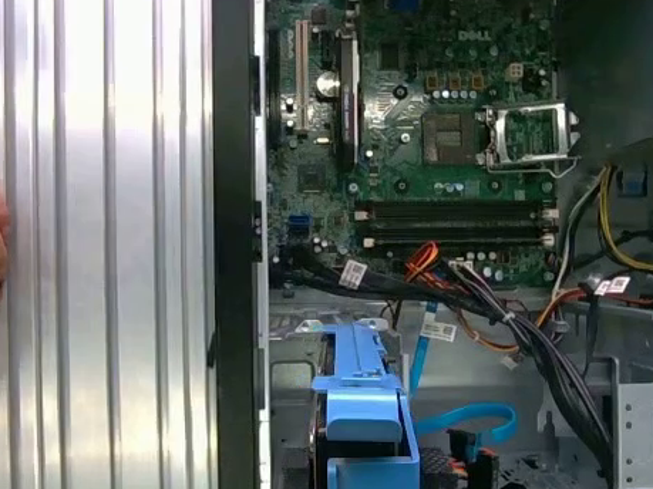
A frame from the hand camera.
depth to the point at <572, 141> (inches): 17.0
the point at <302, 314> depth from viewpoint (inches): 17.4
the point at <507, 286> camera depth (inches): 17.8
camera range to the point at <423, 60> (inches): 17.9
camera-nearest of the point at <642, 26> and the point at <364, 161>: point at <642, 26>
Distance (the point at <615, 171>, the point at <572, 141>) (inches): 2.5
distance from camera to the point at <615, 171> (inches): 18.3
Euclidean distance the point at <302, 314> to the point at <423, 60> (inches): 8.8
